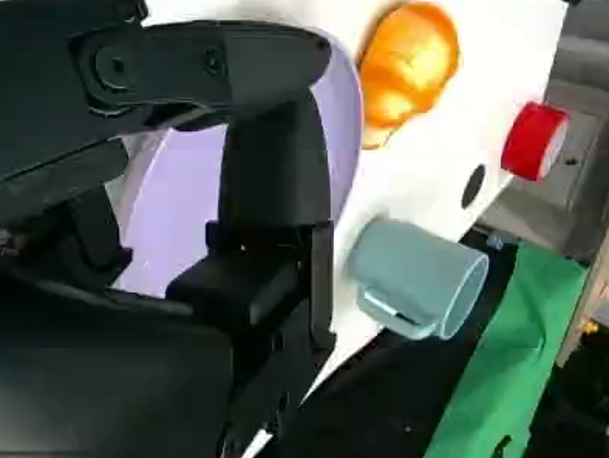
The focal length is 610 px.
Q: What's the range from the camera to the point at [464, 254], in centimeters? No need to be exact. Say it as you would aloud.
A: Fifty-one centimetres.
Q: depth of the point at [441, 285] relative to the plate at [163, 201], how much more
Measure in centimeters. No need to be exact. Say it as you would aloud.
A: Nineteen centimetres.
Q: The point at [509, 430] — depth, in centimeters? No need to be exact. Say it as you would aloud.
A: One hundred nineteen centimetres.
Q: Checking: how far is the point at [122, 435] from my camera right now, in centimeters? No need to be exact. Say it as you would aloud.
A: Seven centimetres.
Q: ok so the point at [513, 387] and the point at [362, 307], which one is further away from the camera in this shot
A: The point at [513, 387].
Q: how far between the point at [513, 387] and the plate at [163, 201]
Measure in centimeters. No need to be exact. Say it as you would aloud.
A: Ninety-three centimetres.
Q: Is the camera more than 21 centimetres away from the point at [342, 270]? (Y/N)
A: Y.
